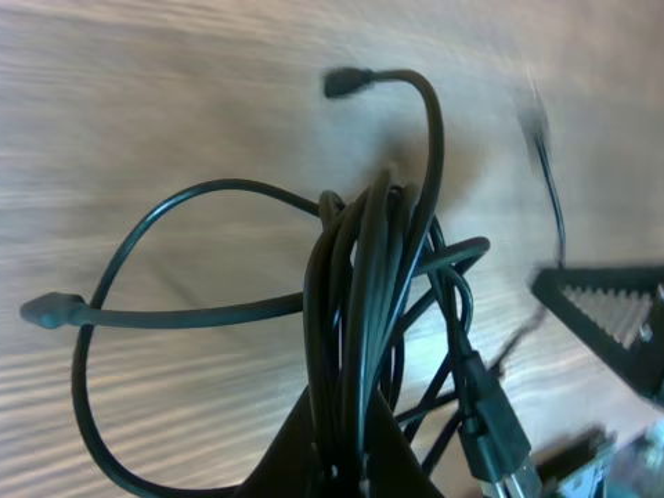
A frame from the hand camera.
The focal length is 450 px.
(1) Is it pixel (601, 24) or pixel (163, 159) that's closer to the camera?
Solution: Pixel (163, 159).
(2) What's the camera's distance to pixel (180, 43)? Roughly is fine. Spell it out.
Solution: One hundred seventy-four millimetres.
(3) How far into the scene is pixel (213, 86), counting from the camera? Roughly is fine. Spell it out.
Solution: One hundred eighty-four millimetres.
(4) distance from camera to pixel (313, 461)? Roughly is fine. Spell it out.
Solution: Sixty-three millimetres.
(5) Who's farther from the camera here, pixel (284, 130) or pixel (101, 197)?
Solution: Pixel (284, 130).
(6) Can you measure pixel (601, 24) to pixel (284, 130)? Roughly is fine. Spell it out.
Solution: Two hundred fifty-one millimetres.
(7) What distance separates pixel (213, 86) from pixel (163, 159)? Roughly is fine. Spell it out.
Solution: Thirty-six millimetres.
